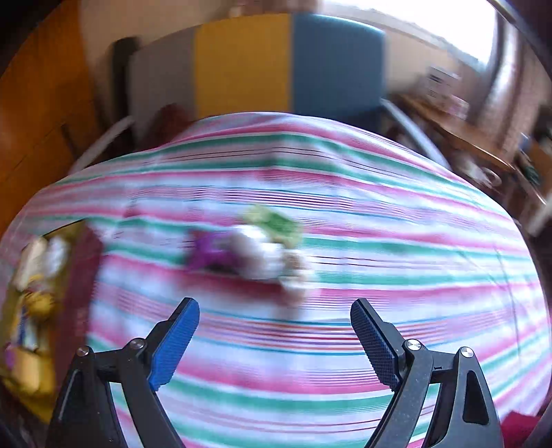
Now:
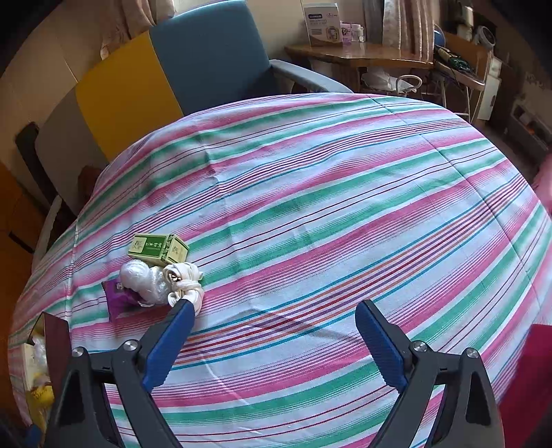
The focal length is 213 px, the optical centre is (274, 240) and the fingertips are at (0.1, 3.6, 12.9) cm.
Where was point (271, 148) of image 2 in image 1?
[387, 190]
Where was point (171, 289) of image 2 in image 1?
[284, 273]
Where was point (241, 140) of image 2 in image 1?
[364, 169]
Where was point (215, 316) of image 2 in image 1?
[316, 313]
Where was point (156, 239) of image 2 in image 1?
[277, 218]
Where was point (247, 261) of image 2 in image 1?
[357, 277]
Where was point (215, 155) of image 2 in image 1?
[343, 170]
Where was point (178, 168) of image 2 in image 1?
[303, 161]
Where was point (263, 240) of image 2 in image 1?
[371, 265]
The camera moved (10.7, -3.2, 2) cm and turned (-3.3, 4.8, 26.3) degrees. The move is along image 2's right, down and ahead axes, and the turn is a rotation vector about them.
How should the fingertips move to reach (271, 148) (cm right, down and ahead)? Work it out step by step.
Match in image 1: (387, 190)
Lens distortion: too large to triangulate
Estimated depth ≈ 29.1 cm
Right of the camera ≈ -0.4 cm
Down from the camera ≈ -13.5 cm
From the fingertips = (right, down, depth) − fingertips = (-0.4, -13.5, 29.1) − (0.1, 3.6, 12.9) = (-0.5, -17.1, 16.2) cm
Between the fingers? no
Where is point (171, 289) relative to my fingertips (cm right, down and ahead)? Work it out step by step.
Match in image 1: (284, 273)
Lens distortion: too large to triangulate
Estimated depth ≈ 18.9 cm
Right of the camera ≈ -10.2 cm
Down from the camera ≈ 4.9 cm
From the fingertips = (right, down, depth) − fingertips = (-10.2, 4.9, 18.9) − (0.1, 3.6, 12.9) = (-10.3, 1.3, 6.0) cm
Between the fingers? no
